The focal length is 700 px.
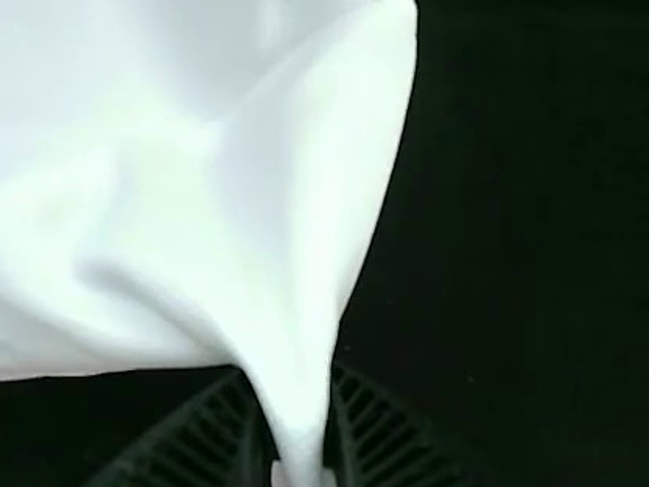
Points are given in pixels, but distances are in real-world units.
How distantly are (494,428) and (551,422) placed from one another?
17 mm

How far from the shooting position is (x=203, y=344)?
0.444ft

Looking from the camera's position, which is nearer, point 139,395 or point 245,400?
point 245,400

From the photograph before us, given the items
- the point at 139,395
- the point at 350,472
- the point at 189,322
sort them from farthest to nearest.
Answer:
the point at 139,395 → the point at 189,322 → the point at 350,472

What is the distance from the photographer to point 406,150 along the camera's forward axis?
19.0 cm

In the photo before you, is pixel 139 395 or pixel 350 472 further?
pixel 139 395

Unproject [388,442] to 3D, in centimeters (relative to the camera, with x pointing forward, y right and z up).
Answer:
(10.4, 1.0, -3.0)

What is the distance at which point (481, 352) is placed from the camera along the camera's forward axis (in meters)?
0.197

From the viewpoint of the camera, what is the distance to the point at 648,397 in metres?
0.201

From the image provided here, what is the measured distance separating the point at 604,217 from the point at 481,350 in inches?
2.00

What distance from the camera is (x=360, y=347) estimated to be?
0.641 feet

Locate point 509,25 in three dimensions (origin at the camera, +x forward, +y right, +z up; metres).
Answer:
(0.187, 0.049, 0.058)

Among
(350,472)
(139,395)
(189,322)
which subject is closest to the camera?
(350,472)

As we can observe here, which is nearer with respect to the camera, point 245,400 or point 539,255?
point 245,400

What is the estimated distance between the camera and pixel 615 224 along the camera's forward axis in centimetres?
19.4

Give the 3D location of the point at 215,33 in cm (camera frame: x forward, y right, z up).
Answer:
(16.4, -2.5, 4.8)

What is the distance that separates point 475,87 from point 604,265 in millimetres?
62

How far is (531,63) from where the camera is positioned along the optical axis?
7.42 inches

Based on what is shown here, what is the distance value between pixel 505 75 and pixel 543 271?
55 millimetres

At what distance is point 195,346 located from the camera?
0.136m

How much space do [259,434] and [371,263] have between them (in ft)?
0.282

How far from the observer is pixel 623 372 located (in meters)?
0.200

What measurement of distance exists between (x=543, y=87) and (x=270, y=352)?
0.111 meters
